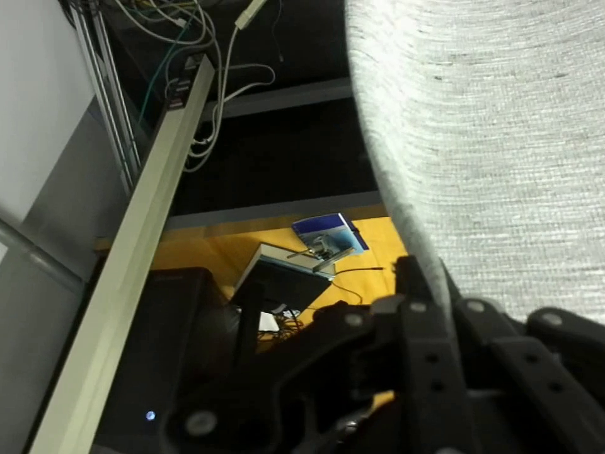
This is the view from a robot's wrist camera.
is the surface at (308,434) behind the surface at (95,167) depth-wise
Nope.
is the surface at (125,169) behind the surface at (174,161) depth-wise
Yep.
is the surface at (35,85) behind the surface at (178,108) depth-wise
Nope.
